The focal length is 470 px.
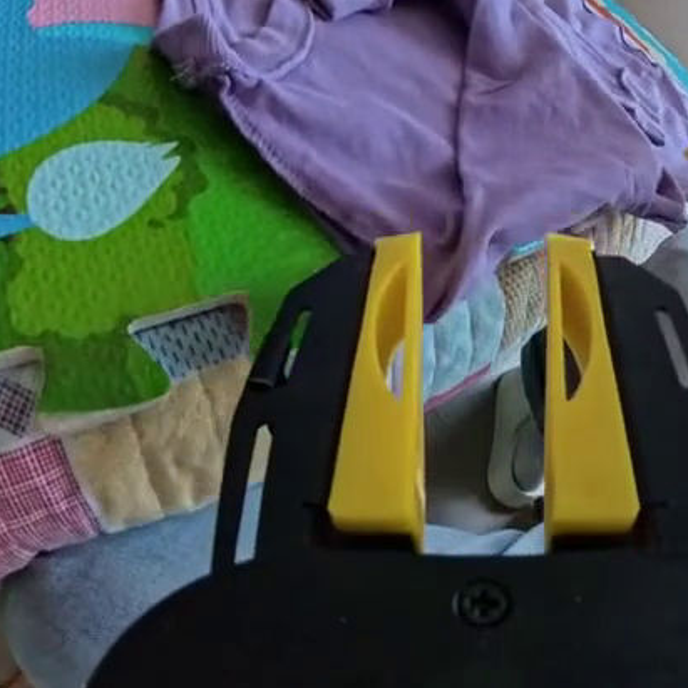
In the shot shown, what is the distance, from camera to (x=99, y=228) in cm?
16.7

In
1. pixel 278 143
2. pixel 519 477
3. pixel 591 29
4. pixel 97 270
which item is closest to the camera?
pixel 97 270

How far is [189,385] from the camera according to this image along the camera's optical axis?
18.0cm

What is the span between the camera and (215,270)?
0.181 metres

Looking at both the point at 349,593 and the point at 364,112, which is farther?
the point at 364,112

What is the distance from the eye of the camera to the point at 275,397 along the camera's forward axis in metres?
0.089

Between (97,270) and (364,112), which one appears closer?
(97,270)

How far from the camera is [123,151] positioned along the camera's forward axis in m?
0.181

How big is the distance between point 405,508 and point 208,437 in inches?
5.09

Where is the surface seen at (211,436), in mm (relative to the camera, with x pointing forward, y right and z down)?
(184, -51, 36)

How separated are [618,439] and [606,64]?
53.0 centimetres

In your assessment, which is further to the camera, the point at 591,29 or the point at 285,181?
the point at 591,29

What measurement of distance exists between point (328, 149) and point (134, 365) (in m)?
0.128

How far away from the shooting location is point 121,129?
0.604 feet

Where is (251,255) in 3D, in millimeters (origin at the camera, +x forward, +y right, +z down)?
(189, -38, -34)

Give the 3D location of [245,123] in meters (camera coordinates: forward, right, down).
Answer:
(0.195, -0.048, -0.093)

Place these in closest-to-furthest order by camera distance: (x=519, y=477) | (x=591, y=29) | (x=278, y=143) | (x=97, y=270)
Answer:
(x=97, y=270) → (x=278, y=143) → (x=591, y=29) → (x=519, y=477)

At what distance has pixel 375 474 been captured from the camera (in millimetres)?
75

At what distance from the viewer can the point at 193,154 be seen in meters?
0.194

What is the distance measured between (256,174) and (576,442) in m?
0.178

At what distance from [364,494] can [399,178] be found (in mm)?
182

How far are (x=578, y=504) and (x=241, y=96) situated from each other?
0.206 metres

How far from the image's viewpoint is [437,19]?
1.008ft
